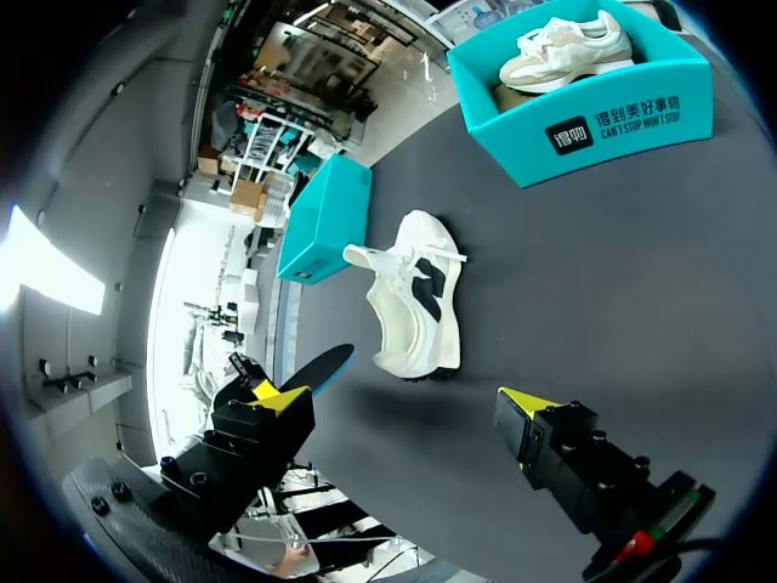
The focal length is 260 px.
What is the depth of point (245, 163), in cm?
304.8
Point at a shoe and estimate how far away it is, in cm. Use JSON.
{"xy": [417, 273], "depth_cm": 37.4}
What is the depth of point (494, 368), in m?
0.329
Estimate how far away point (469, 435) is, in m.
0.334
